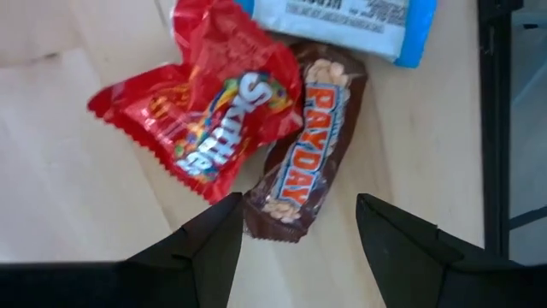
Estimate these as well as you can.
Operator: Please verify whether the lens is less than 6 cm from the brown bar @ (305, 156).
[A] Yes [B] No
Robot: B
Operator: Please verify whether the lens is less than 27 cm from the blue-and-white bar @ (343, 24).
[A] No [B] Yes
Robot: B
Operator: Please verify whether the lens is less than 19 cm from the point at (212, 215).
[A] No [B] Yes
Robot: B
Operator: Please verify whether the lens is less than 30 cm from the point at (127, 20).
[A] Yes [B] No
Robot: A
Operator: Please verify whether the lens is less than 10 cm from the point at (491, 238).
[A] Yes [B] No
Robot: B
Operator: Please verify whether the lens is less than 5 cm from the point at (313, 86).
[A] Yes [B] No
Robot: B
